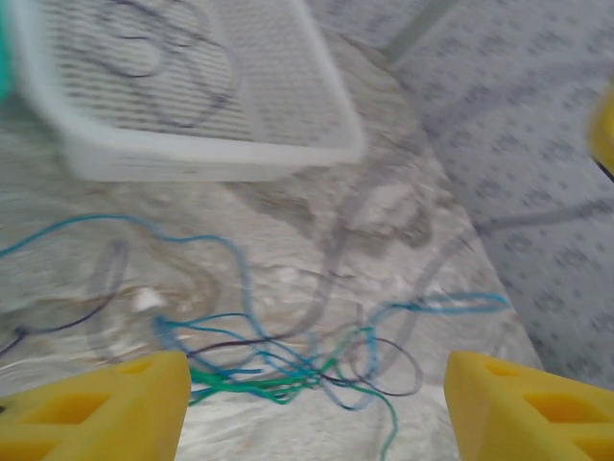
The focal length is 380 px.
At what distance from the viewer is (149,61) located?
359 mm

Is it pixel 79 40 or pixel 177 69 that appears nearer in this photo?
pixel 79 40

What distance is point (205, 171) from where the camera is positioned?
11.67 inches

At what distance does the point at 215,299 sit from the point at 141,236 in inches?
2.96

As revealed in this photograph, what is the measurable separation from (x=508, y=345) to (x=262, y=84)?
51.4 cm

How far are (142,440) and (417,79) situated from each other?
85.6cm

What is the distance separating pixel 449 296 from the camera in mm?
526

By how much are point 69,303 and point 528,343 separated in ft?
2.14

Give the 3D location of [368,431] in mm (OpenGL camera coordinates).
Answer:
(52, -183, -342)

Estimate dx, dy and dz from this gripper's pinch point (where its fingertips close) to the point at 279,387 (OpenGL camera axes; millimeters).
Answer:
(-27, -92, -213)

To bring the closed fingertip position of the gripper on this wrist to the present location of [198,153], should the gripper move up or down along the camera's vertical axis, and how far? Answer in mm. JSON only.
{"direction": "up", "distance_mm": 81}

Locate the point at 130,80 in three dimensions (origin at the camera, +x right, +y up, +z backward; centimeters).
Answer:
(-16.3, 13.6, -33.6)

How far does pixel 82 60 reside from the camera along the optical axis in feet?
1.03

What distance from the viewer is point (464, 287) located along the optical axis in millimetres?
564

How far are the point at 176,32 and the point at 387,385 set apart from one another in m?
0.43

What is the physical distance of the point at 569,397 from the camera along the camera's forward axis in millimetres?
69

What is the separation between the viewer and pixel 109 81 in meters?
0.32

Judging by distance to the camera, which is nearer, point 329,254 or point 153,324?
point 153,324

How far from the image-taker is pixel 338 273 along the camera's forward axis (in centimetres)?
40.8

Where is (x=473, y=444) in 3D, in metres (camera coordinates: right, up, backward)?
(0.034, -0.045, -0.079)

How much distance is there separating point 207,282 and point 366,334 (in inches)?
7.08

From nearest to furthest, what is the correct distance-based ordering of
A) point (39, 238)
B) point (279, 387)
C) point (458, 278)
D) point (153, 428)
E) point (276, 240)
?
1. point (153, 428)
2. point (39, 238)
3. point (279, 387)
4. point (276, 240)
5. point (458, 278)

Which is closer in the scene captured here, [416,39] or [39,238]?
[39,238]

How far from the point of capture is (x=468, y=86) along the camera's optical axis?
72.7 centimetres

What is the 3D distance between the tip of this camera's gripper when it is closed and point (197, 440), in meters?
0.21

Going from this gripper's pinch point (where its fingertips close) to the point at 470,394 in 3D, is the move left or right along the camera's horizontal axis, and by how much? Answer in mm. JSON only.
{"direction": "right", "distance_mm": 33}

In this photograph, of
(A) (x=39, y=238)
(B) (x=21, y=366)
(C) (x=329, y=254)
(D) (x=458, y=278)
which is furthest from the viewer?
(D) (x=458, y=278)
